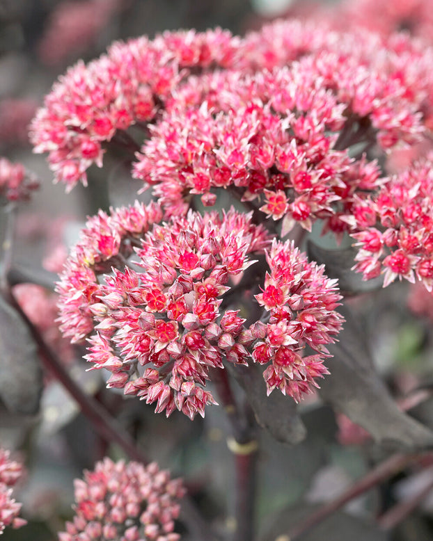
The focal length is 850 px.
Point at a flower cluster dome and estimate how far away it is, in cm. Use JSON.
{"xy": [191, 304], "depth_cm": 21.1}
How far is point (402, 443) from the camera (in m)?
0.26
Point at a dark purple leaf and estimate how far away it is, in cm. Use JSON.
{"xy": [269, 405], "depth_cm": 22.4}
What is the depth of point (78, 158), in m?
0.26
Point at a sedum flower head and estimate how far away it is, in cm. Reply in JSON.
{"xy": [281, 138], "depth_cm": 23.4}
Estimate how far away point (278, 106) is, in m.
0.24
